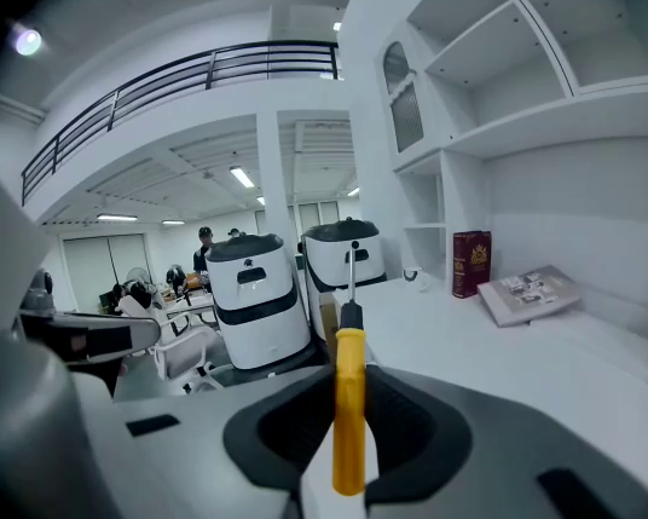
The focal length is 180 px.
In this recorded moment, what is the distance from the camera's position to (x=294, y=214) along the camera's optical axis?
416.4 cm

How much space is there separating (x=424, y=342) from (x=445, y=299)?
271 mm

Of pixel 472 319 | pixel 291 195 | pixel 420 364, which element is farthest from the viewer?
pixel 291 195

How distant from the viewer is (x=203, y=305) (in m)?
1.981

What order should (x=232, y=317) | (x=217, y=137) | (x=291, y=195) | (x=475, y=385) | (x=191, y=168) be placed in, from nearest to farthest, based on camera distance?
(x=475, y=385), (x=232, y=317), (x=217, y=137), (x=191, y=168), (x=291, y=195)

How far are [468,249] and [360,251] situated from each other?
760 mm

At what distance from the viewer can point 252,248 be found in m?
1.105

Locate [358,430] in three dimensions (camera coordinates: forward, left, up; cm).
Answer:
(8.0, -1.7, -9.9)

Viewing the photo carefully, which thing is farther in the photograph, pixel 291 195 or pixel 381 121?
pixel 291 195

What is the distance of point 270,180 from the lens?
1.823 meters

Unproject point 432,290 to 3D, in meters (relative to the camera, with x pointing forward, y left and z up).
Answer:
(0.628, -0.420, -0.120)

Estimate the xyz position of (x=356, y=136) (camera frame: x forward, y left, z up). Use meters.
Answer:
(1.772, -0.311, 1.340)

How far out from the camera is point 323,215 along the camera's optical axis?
14.165 ft

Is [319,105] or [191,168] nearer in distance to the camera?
[319,105]

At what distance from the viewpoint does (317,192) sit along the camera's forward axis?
4026mm

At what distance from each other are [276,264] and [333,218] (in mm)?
3330

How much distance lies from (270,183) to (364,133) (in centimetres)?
105.0

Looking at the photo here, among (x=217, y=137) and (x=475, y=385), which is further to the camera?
(x=217, y=137)

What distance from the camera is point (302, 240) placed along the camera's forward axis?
4.751ft

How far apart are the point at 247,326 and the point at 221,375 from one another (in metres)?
0.756

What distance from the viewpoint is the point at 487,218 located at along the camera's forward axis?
54.3 centimetres

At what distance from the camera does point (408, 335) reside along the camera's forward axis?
39.9 cm

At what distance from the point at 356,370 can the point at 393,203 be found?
1.406 meters
